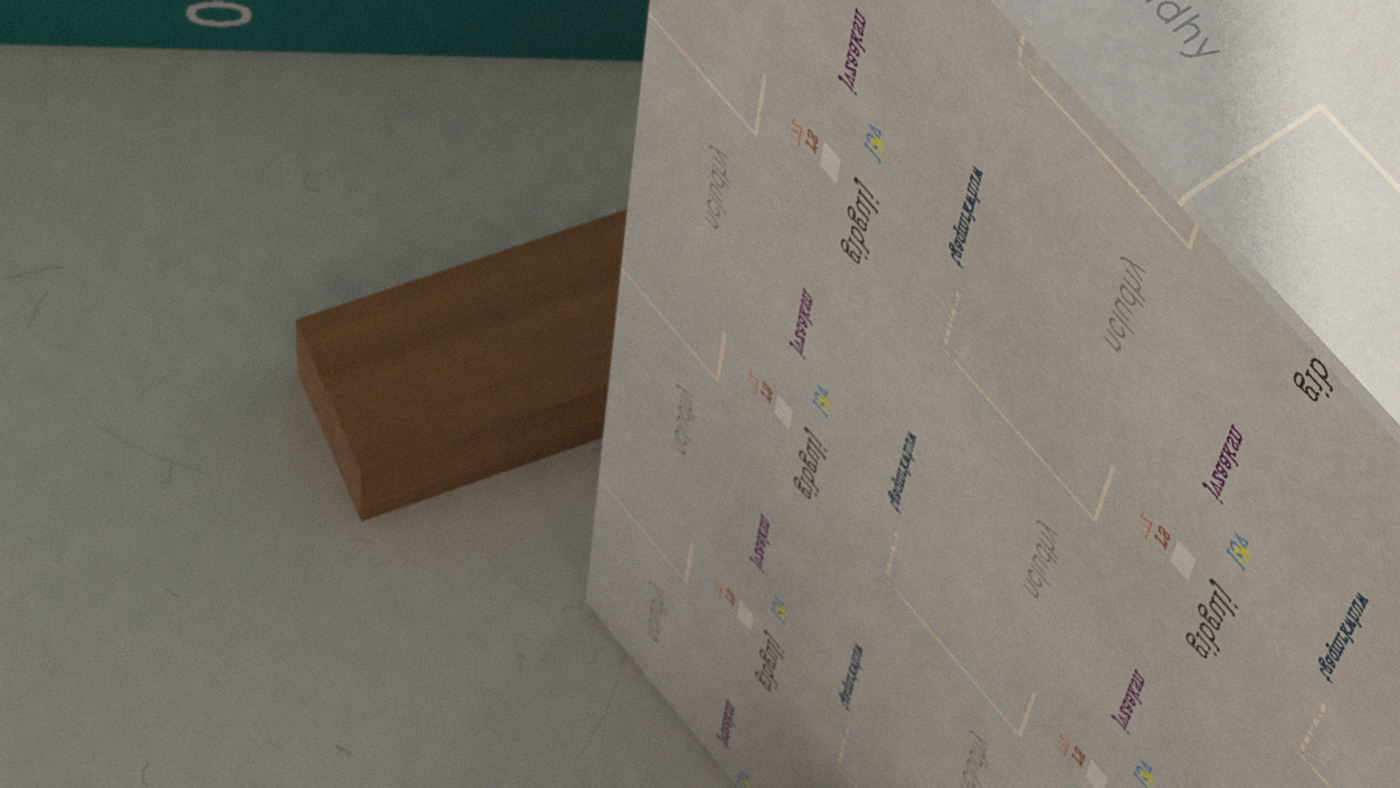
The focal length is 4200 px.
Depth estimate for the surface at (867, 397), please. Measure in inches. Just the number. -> 17.0
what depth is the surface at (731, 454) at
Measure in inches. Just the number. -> 18.6
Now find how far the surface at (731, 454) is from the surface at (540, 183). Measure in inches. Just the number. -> 4.5
